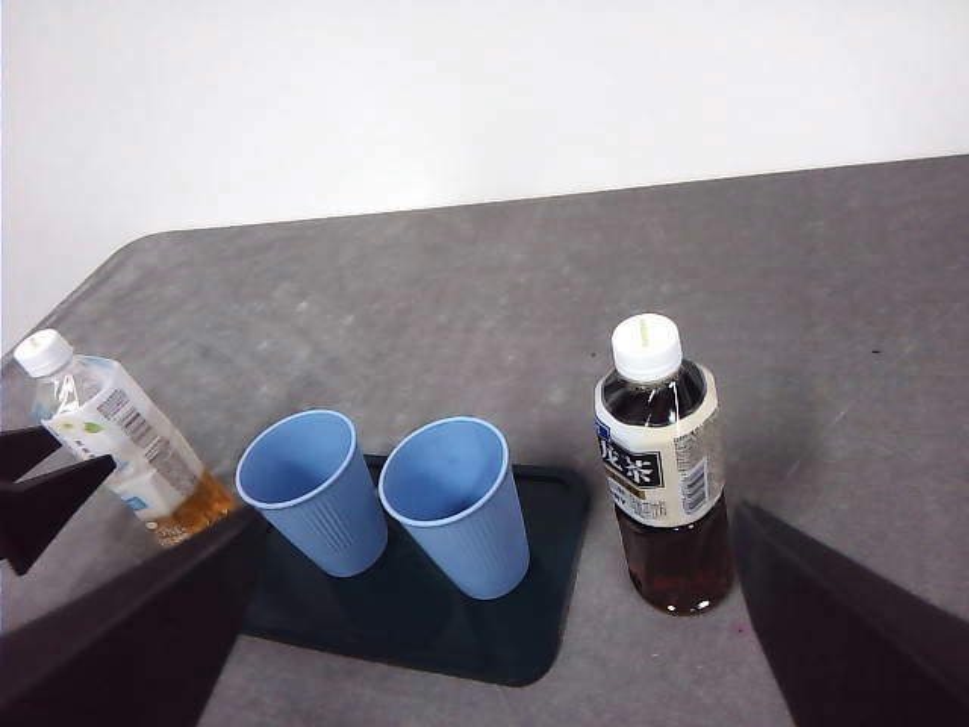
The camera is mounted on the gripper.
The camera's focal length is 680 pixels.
### Drag the bottle at pixel (660, 450) horizontally toward the nearest side edge of the frame. Which of its sides is at the back, left or right?
Left

### In a smallest-to-largest lineup, would putting the white cap at pixel (647, 355) before the bottle at pixel (660, 450) be a mistake?
No

